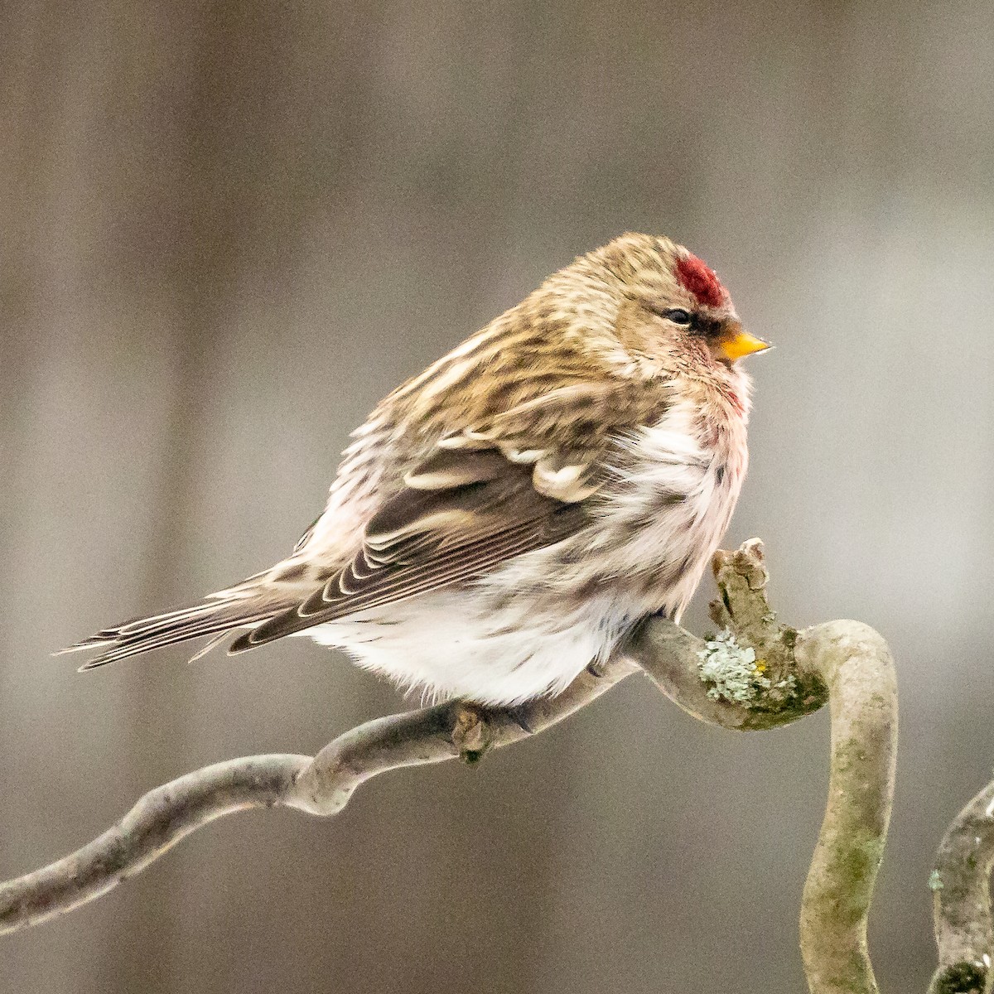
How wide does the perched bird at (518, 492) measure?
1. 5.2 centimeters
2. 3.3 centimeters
1. 5.2 centimeters
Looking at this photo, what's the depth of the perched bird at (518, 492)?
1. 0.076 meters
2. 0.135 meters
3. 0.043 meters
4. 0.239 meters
4. 0.239 meters
